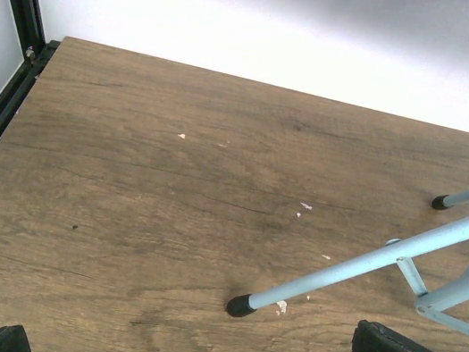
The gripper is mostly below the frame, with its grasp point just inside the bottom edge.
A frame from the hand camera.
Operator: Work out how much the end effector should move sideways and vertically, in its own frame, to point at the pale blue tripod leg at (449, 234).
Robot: The gripper should go 168 mm to the right and 33 mm down.
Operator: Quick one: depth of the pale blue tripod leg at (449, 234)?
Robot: Its depth is about 224 mm.
